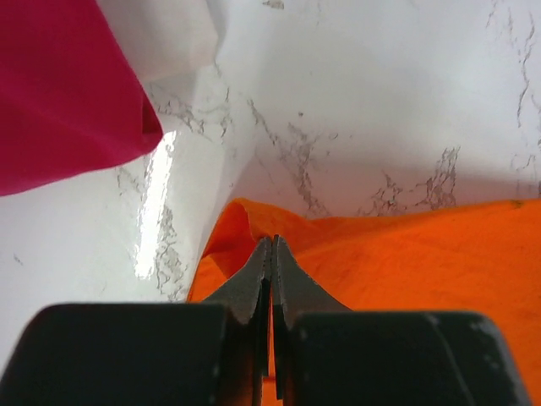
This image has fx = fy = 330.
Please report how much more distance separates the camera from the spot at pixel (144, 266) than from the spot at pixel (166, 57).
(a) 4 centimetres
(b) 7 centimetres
(b) 7 centimetres

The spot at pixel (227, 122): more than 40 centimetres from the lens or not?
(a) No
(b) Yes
(a) No

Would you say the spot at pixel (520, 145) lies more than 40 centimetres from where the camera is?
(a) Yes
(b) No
(b) No

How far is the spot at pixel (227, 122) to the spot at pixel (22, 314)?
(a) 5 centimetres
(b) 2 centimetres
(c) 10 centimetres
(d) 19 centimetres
(d) 19 centimetres

